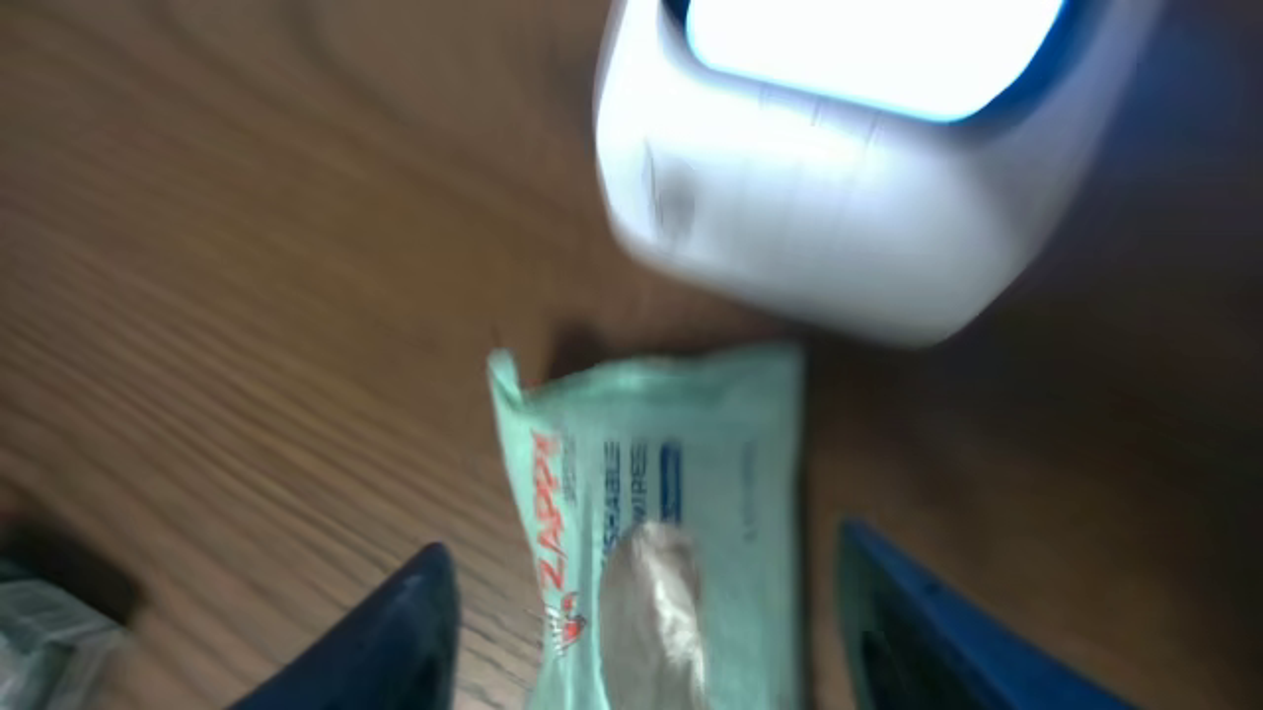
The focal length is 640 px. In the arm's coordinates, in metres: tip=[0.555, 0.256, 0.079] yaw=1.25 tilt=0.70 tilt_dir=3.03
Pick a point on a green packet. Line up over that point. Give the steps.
Green packet: pixel (652, 440)
Spot straight below the gripper: (669, 560)
Offset right in the picture: about -0.004 m
Offset up in the picture: about 0.028 m
Picture right, in the arm's axes = (cos(yaw), sin(yaw)) = (cos(1.25), sin(1.25)) = (0.315, 0.949)
Picture up, in the arm's axes = (-sin(yaw), cos(yaw)) = (-0.949, 0.315)
Move = offset right * picture right + offset up * picture up = -0.004 * (0.315, 0.949) + 0.028 * (-0.949, 0.315) = (-0.028, 0.005) m
New position = tip + move = (0.555, 0.256) + (-0.028, 0.005) = (0.527, 0.261) m
Length of the move = sqrt((-0.028)^2 + 0.005^2) = 0.028 m
Already lined up (within 0.02 m)? 0.028 >= 0.02, so no
